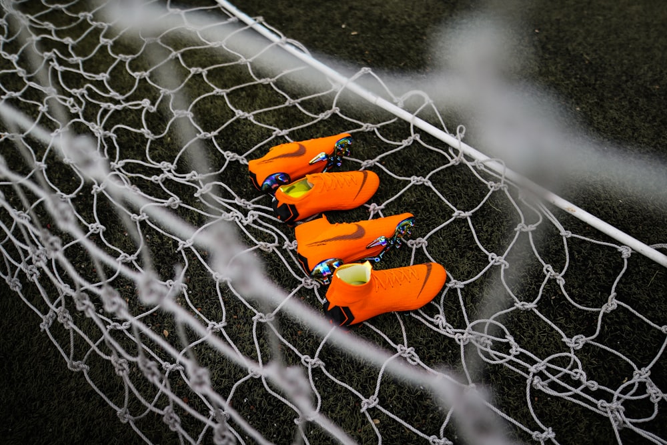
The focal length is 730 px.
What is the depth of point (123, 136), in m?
1.946
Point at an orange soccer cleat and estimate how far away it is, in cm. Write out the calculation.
Pixel: (380, 291)
Opposite edges: (324, 303), (445, 277)
Span in pixels = sqrt((445 - 324)^2 + (303 - 277)^2) = 124 px
True span ≈ 27.0 cm
Depth = focal length * true span / span in pixels = 730 * 27.0 / 124 = 159.0 cm
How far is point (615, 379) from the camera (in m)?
1.566
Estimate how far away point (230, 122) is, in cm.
196.6
